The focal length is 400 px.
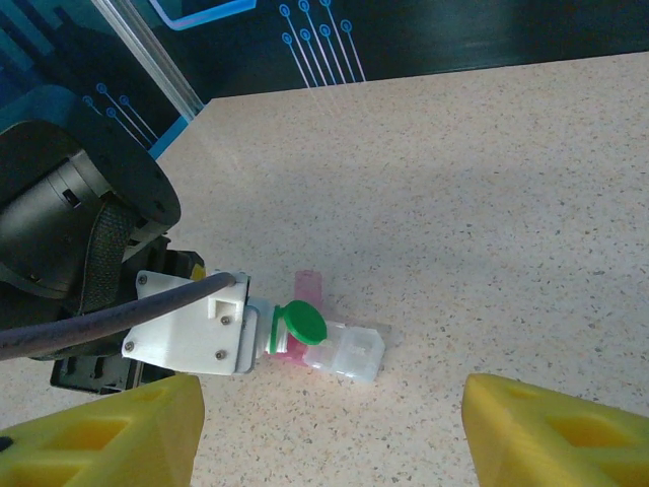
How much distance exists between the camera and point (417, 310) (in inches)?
13.09

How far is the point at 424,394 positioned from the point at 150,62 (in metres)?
0.786

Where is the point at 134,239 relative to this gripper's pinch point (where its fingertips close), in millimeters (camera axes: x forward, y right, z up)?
(75, -83, 38)

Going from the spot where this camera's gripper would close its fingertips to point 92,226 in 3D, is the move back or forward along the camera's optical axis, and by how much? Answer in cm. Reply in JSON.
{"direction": "forward", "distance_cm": 5.9}

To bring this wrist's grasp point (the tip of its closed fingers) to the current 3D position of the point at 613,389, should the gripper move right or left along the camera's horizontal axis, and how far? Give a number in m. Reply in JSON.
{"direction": "right", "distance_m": 0.177}

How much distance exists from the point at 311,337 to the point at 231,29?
57.9 centimetres

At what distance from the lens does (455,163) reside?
420mm

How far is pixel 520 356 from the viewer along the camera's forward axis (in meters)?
0.277

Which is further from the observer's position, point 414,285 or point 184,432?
point 414,285

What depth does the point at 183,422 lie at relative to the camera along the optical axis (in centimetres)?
8.3

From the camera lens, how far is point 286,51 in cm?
63.3

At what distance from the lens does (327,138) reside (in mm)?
550

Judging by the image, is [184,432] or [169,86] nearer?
[184,432]

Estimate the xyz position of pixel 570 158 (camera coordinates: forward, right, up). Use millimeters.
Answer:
(364, 226, 82)

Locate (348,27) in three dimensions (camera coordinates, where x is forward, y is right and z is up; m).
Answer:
(0.548, 0.031, 0.306)

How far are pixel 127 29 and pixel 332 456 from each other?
79.1cm

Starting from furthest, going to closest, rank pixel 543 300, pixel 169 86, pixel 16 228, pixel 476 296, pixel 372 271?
pixel 169 86
pixel 372 271
pixel 476 296
pixel 543 300
pixel 16 228

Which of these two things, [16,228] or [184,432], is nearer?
[184,432]

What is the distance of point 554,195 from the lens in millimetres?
347

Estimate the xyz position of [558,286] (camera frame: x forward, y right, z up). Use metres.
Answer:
(0.297, 0.175, -0.029)

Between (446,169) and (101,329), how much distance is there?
14.80 inches

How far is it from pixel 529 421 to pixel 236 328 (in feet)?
0.624

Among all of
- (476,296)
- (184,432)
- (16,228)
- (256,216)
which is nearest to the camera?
(184,432)

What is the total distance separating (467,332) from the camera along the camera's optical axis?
0.303 meters

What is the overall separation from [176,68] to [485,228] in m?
0.713

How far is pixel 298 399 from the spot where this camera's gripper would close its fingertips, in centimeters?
25.1

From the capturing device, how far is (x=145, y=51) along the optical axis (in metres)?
0.748
